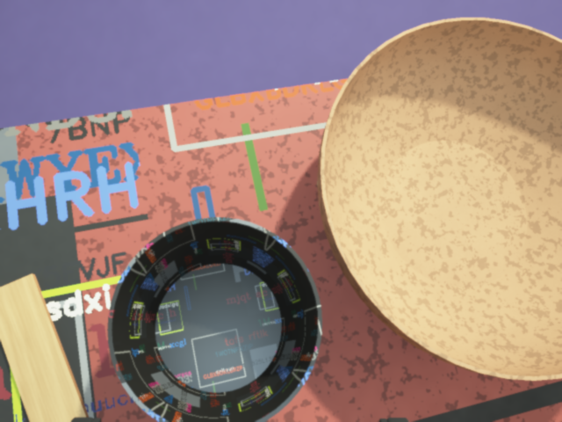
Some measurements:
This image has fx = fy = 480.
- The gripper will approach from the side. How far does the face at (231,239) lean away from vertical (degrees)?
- 8 degrees
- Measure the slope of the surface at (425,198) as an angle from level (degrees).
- 0 degrees
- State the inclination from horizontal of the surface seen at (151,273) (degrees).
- 82 degrees
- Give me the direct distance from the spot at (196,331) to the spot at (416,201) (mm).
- 134 mm
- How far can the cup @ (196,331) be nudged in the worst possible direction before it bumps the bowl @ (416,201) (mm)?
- 16 mm
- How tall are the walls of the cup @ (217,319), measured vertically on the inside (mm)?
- 54 mm
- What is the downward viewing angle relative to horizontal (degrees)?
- 73 degrees
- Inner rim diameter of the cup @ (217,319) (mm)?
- 77 mm
